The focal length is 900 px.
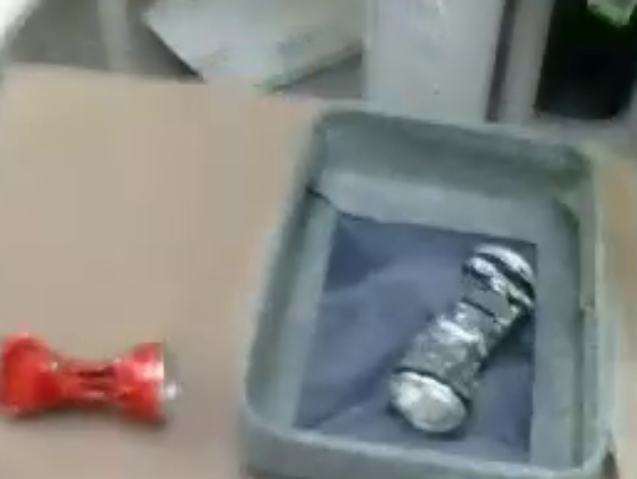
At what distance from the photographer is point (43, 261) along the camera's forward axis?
0.70m

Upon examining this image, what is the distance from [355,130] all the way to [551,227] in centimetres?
17.3

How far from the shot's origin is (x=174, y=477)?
57.8 cm

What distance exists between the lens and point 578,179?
2.237ft

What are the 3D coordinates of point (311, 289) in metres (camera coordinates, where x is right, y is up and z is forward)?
(-0.006, -0.037, 0.667)

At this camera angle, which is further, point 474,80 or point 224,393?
point 474,80

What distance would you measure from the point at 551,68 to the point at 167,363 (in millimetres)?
1409

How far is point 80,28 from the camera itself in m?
2.34

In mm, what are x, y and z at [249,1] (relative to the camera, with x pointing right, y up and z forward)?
(-187, 623, 2303)

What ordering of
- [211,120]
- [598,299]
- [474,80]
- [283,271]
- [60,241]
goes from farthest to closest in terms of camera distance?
[474,80] → [211,120] → [60,241] → [283,271] → [598,299]

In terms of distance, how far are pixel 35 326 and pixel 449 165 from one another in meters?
0.34

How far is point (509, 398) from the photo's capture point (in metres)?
0.61

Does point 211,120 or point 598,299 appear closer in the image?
point 598,299

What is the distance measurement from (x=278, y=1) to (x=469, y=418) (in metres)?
1.88

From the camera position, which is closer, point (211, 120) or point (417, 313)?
point (417, 313)

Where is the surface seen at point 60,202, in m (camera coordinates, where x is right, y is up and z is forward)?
(-0.218, 0.033, 0.739)

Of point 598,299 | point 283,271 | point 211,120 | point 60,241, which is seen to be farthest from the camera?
point 211,120

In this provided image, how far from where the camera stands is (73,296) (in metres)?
0.68

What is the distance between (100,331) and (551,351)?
0.33 meters

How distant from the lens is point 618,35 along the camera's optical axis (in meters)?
1.75

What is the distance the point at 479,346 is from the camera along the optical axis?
0.59m

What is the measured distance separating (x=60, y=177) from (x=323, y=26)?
1.56 meters

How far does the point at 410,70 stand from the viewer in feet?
6.16
